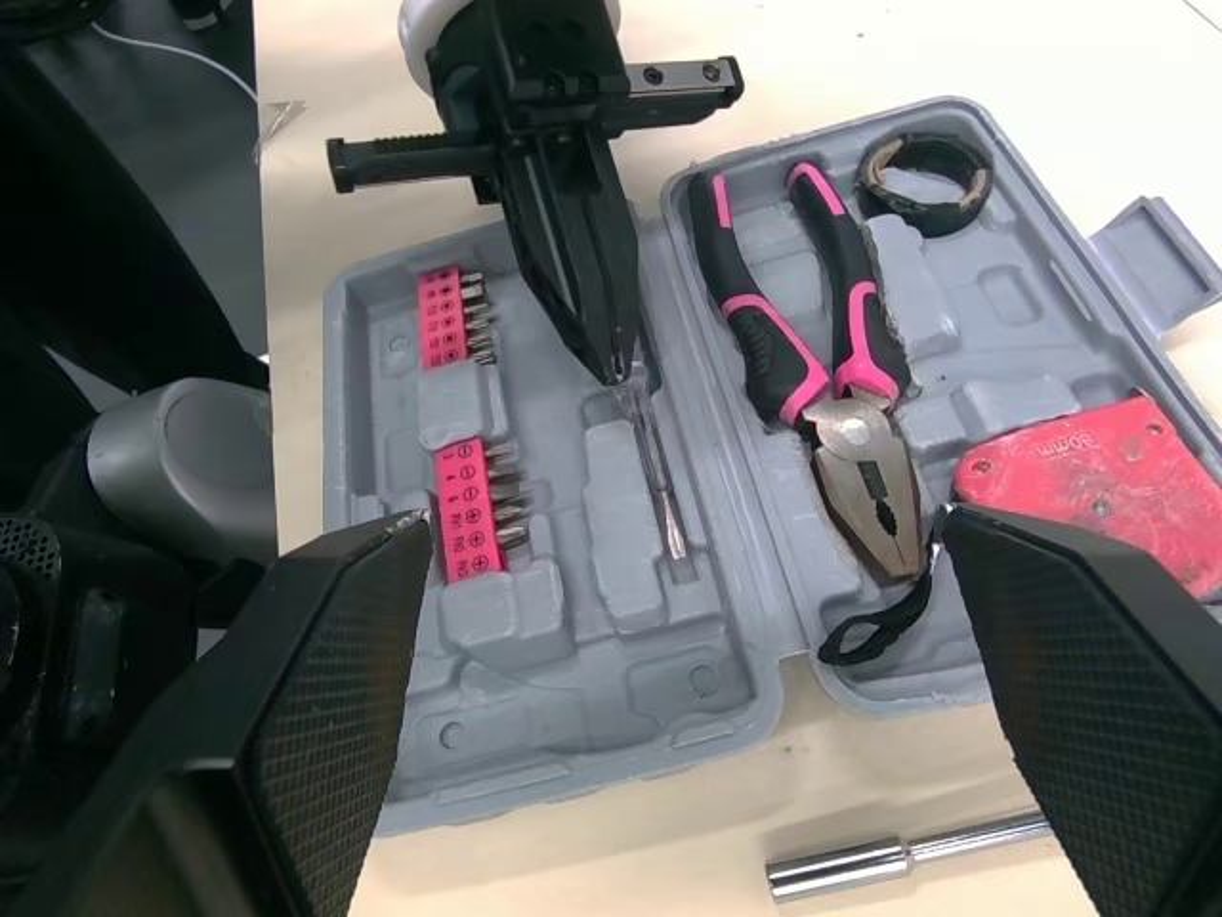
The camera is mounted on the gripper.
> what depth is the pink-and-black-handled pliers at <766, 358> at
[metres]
0.222 metres
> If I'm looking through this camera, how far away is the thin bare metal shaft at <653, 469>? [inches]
8.7 inches
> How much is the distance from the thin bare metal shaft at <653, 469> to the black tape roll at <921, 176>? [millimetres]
148 millimetres
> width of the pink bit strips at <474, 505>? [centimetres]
1.6 centimetres
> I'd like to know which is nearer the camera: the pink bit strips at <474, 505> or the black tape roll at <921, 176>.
the pink bit strips
